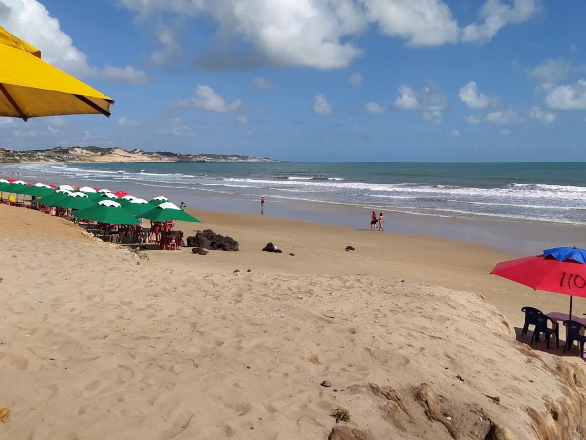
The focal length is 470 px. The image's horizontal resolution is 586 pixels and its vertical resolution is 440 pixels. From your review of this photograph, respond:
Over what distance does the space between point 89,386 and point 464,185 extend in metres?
54.5

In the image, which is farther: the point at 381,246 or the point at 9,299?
the point at 381,246

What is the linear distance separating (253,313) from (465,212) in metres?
26.3

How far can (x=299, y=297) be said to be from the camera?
6.97 meters

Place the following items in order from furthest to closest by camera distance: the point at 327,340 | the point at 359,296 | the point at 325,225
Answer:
the point at 325,225, the point at 359,296, the point at 327,340

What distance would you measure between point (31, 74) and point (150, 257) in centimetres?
1136

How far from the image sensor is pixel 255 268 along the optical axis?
12.9 meters

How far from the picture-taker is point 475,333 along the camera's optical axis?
18.4 ft

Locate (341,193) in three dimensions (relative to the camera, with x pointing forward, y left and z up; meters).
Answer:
(43.99, -4.51, 2.43)

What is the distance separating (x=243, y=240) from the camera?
1841 cm

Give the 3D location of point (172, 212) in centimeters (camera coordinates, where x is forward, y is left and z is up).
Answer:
(1501, 376, 23)

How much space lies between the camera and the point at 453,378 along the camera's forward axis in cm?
408

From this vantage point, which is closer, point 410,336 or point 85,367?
point 85,367

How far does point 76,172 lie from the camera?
3108 inches

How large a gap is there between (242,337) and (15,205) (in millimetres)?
21191

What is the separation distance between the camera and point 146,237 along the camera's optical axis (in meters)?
17.3

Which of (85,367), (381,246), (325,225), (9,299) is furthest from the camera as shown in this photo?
(325,225)

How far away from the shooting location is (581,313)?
1005 cm

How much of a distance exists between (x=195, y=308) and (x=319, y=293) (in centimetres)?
213

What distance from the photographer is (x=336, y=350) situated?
4.59 metres

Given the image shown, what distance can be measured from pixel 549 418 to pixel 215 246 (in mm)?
12986

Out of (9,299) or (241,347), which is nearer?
(241,347)

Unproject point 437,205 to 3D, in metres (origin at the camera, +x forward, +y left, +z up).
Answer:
(32.91, -10.18, 0.98)
